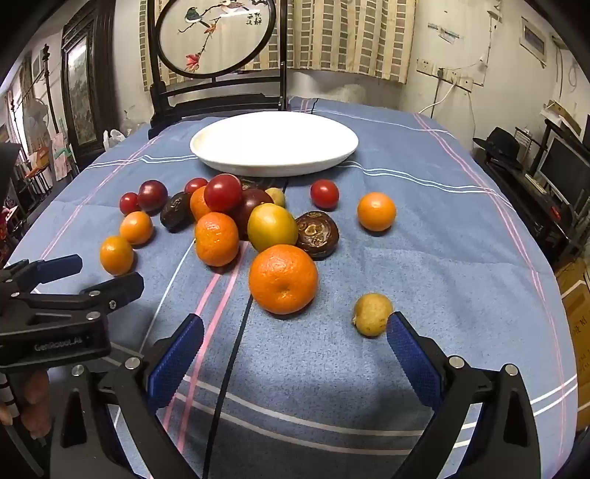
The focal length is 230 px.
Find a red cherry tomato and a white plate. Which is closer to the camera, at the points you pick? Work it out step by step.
Red cherry tomato: pixel (324, 193), depth: about 22.3 cm
White plate: pixel (261, 143), depth: about 34.3 cm
Comparison: 22.3 < 34.3
Closer to the camera: red cherry tomato
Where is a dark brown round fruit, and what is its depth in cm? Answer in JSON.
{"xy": [318, 238], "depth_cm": 18.0}
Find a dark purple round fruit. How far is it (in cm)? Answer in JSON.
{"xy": [253, 196], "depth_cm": 18.7}
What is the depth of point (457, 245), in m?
0.199
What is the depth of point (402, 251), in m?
0.193
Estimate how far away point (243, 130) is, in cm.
37.8
